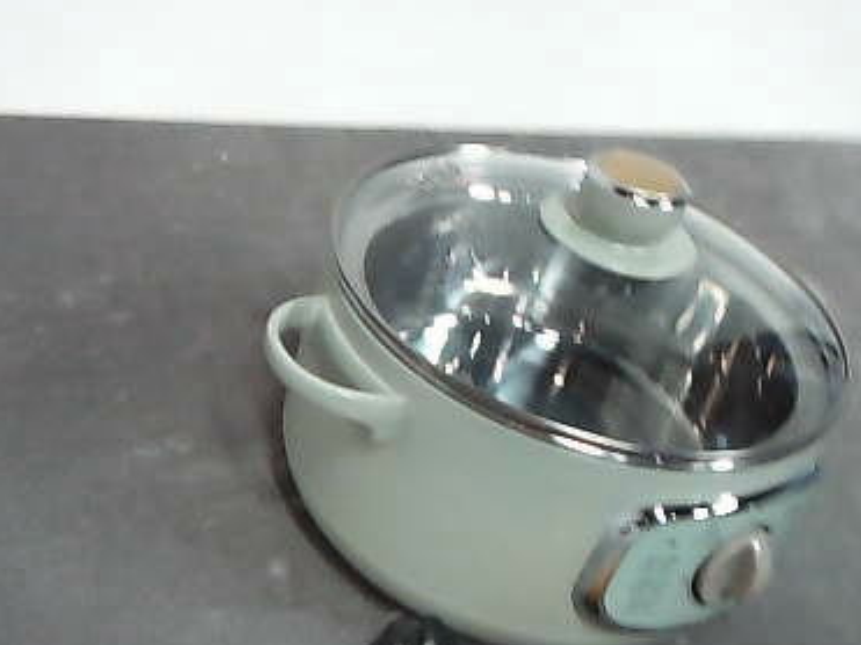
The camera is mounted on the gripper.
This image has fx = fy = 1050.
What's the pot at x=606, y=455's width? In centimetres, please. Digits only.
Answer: 20.8
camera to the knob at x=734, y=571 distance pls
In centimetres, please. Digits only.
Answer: 41.2
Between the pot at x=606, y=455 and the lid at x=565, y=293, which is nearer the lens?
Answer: pot
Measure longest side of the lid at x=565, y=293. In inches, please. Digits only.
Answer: 9.3
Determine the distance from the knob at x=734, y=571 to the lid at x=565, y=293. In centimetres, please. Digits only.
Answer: 14.0
